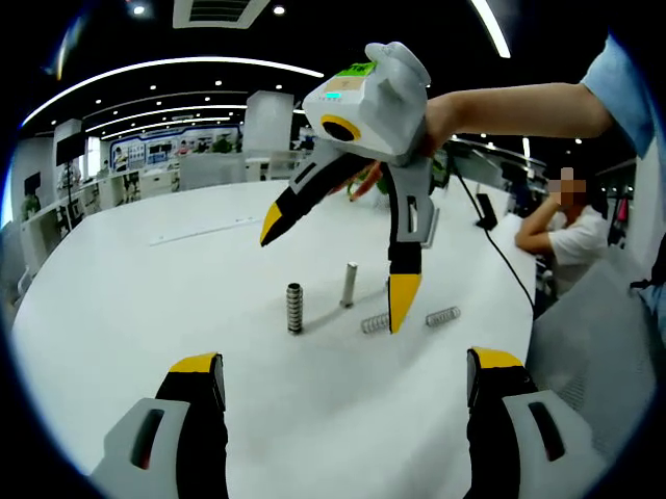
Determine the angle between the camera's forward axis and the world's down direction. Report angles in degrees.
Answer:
65°
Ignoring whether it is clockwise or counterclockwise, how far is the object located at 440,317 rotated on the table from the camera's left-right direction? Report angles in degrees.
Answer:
18°
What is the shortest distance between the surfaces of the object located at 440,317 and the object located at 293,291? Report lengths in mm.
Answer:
145mm
